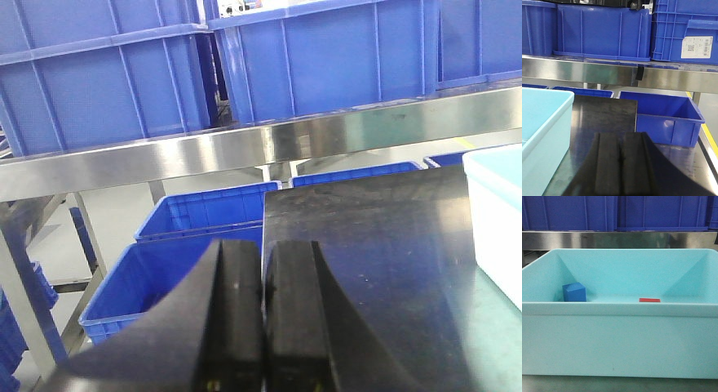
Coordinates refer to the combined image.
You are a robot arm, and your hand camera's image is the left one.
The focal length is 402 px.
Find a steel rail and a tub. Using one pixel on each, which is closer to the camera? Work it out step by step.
Steel rail: pixel (244, 148), depth ≈ 59.2 cm
Tub: pixel (498, 213), depth ≈ 31.1 cm
Depths: 31.1 < 59.2
Answer: tub
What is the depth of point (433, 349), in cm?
29.0
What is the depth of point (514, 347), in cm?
27.9
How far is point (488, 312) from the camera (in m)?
0.314
